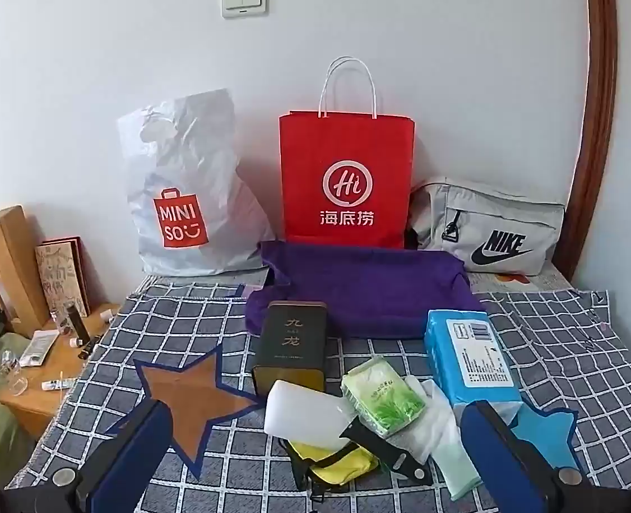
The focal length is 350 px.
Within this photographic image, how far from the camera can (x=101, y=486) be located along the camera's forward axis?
55mm

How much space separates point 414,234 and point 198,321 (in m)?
0.446

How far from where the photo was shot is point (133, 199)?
55.1cm

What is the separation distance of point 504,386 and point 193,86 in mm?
729

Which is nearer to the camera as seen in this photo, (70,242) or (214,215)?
(214,215)

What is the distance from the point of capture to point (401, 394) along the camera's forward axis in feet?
1.023

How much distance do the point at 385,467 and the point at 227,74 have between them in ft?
2.294

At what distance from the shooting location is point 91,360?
0.406 metres

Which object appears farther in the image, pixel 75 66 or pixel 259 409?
pixel 75 66

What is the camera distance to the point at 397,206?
61.2cm

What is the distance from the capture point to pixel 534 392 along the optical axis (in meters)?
0.373

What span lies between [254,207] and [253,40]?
1.124ft

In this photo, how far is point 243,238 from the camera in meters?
0.584

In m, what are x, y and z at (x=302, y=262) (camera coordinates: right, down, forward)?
(-0.023, 0.010, 0.631)

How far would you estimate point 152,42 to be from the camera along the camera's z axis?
0.558 m

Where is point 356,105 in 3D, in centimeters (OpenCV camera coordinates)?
(8.0, -30.4, 64.1)

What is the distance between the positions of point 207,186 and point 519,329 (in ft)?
1.785

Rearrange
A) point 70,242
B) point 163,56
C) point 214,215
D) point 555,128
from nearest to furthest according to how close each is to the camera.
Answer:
point 214,215 → point 163,56 → point 555,128 → point 70,242

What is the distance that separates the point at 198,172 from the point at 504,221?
1.833 ft

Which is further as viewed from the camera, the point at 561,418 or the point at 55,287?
the point at 55,287

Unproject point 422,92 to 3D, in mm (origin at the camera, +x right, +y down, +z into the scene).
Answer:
(214, -341, 627)

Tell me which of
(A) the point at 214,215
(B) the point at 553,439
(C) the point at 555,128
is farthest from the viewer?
(C) the point at 555,128

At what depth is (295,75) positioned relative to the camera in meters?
0.611
